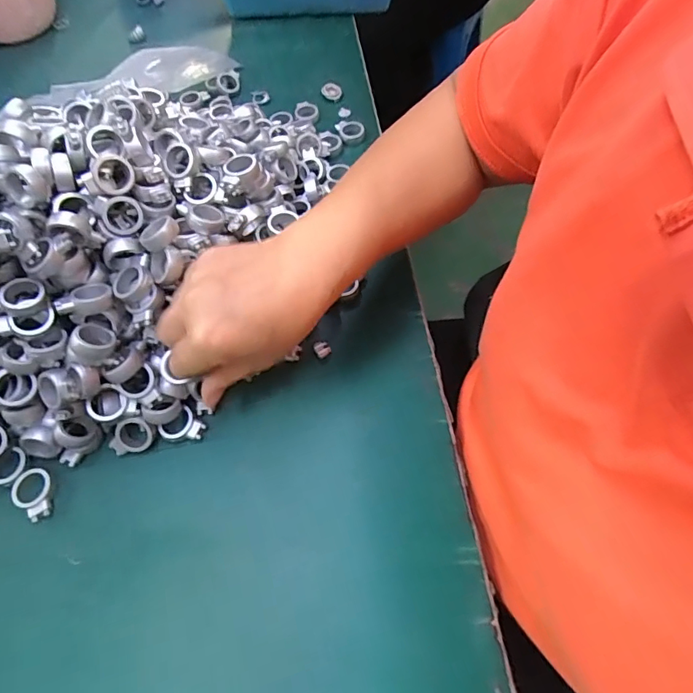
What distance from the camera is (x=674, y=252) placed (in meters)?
0.141

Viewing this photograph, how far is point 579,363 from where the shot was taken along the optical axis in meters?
0.209

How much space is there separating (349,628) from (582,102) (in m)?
0.303

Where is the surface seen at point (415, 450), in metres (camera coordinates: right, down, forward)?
(0.047, 0.070, 0.332)

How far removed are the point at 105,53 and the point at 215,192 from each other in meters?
0.494

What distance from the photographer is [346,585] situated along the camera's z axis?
0.299 metres

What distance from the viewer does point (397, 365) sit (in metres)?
0.358

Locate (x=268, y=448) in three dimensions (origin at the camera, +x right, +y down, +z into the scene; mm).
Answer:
(-55, 70, 331)

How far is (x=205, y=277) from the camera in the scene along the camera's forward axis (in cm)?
26.9

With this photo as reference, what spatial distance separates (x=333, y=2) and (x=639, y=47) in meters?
0.482

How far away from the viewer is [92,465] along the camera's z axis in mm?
336

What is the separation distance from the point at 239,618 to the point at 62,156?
30.8cm

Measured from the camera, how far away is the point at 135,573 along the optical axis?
301 mm

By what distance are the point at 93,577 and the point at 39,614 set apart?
3.4 centimetres

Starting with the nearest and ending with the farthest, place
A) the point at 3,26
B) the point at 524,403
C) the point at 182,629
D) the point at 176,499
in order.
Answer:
1. the point at 524,403
2. the point at 182,629
3. the point at 176,499
4. the point at 3,26

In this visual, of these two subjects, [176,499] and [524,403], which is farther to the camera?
[176,499]

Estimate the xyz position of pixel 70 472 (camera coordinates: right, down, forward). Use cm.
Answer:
(-19.6, 8.7, 33.4)

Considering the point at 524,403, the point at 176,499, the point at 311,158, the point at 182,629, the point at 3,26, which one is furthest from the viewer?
the point at 3,26

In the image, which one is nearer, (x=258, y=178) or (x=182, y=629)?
(x=182, y=629)

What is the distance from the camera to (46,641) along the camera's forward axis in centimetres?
28.6

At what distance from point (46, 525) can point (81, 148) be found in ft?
0.830

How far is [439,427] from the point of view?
33.6 cm

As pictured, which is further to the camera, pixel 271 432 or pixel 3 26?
pixel 3 26
